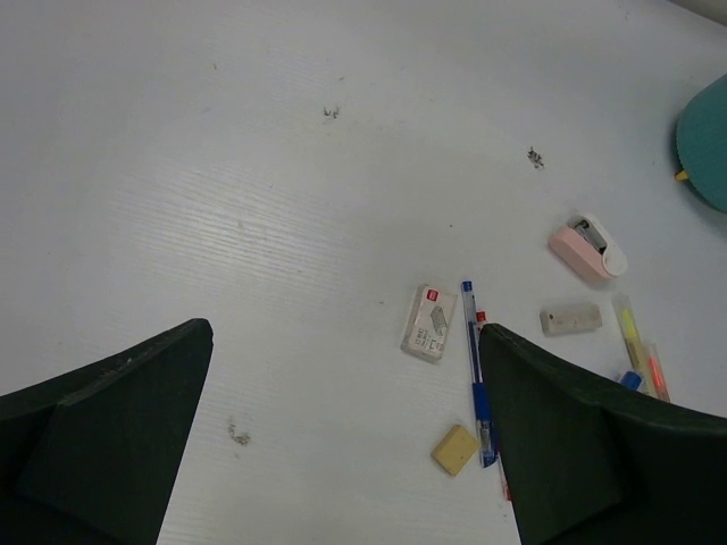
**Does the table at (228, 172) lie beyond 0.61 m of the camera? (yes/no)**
No.

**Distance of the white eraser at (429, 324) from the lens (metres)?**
0.349 m.

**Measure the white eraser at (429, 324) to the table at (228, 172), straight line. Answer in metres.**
0.201 m.

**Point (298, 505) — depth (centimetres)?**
31.5 cm.

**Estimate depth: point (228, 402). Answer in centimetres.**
31.9 cm.

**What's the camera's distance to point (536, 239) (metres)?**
0.404 m.

